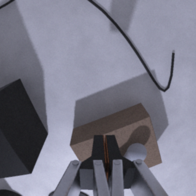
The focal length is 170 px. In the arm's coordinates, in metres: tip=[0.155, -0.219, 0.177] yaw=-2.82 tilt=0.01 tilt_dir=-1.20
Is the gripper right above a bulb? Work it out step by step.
Bulb: pixel (136, 152)
Spot straight below the gripper: (100, 106)
Offset right in the image ≈ 0.040 m
Offset up in the image ≈ -0.030 m
Image right, in the arm's axes = (cos(yaw), sin(yaw)) = (cos(-2.82), sin(-2.82)) = (-0.949, -0.316)
Image up, in the arm's axes = (-sin(yaw), cos(yaw)) = (0.316, -0.949)
Move = offset right · image right + offset up · image up = 0.040 · (-0.949, -0.316) + (-0.030) · (0.316, -0.949) = (-0.047, 0.016) m
New position = tip + move = (0.155, -0.219) + (-0.047, 0.016) = (0.108, -0.203) m
Length of the move = √((-0.047)² + 0.016²) = 0.050 m
Lined up (within 0.02 m)? 0.050 ≥ 0.02, so no
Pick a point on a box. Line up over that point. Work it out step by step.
Box: pixel (125, 131)
Spot straight below the gripper: (100, 106)
Offset right in the image ≈ 0.029 m
Offset up in the image ≈ -0.014 m
Image right, in the arm's axes = (cos(yaw), sin(yaw)) = (cos(-2.82), sin(-2.82)) = (-0.949, -0.316)
Image up, in the arm's axes = (-sin(yaw), cos(yaw)) = (0.316, -0.949)
Move = offset right · image right + offset up · image up = 0.029 · (-0.949, -0.316) + (-0.014) · (0.316, -0.949) = (-0.032, 0.004) m
New position = tip + move = (0.155, -0.219) + (-0.032, 0.004) = (0.123, -0.215) m
Length of the move = √((-0.032)² + 0.004²) = 0.032 m
Lined up already (within 0.02 m)? 0.032 ≥ 0.02, so no
